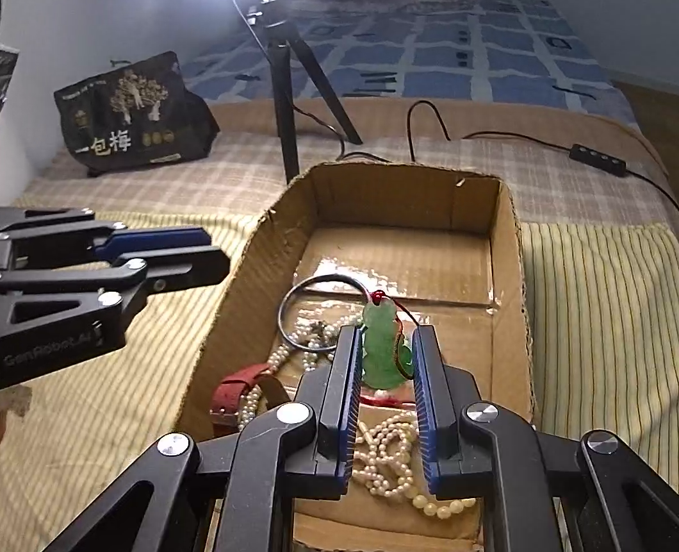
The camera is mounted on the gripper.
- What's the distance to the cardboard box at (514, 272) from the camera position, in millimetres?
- About 233 millimetres from the camera.
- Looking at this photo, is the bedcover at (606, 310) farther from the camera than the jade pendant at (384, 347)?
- Yes
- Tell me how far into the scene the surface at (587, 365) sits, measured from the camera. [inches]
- Looks like 9.0 inches.
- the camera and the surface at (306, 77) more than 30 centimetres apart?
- Yes
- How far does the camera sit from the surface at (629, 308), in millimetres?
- Around 244 millimetres.
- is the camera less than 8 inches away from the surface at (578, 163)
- No
